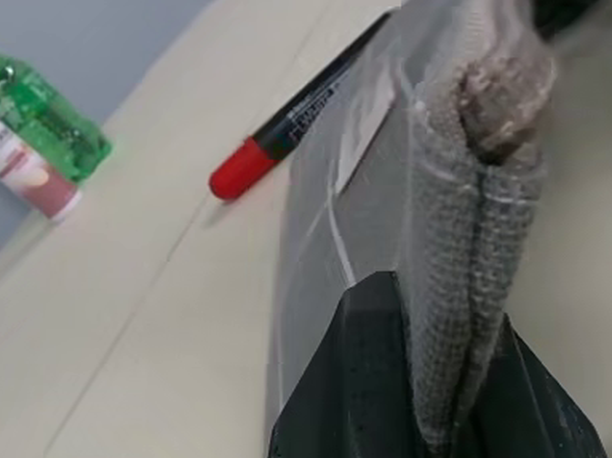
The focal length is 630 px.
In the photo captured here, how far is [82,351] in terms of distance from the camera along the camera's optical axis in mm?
323

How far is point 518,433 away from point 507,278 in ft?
0.05

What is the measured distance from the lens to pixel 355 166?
167 mm

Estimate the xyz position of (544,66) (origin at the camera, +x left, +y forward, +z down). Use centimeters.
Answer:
(-2.4, 6.3, -1.6)

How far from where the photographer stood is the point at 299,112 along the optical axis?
305 mm

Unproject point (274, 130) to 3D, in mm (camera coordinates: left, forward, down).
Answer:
(15, 310, -48)

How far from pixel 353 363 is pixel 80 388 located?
0.843 ft

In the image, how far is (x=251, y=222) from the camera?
0.29 meters

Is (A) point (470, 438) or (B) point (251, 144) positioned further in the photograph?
(B) point (251, 144)

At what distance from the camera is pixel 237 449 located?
0.598 feet

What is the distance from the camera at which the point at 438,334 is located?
0.200 feet

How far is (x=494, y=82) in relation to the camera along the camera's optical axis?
6.0 centimetres

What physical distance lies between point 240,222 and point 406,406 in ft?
0.79

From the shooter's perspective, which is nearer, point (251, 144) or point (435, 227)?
point (435, 227)

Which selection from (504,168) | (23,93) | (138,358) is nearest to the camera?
(504,168)

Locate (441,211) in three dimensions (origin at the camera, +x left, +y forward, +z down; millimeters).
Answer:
(-13, 59, -2)

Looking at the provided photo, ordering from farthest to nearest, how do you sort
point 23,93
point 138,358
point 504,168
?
point 23,93 > point 138,358 > point 504,168

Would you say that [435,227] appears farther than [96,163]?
No

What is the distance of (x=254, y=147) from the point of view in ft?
1.02

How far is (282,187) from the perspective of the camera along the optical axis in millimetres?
296

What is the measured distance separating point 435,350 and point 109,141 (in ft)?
2.03

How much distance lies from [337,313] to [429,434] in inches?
0.75

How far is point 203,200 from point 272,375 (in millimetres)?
184
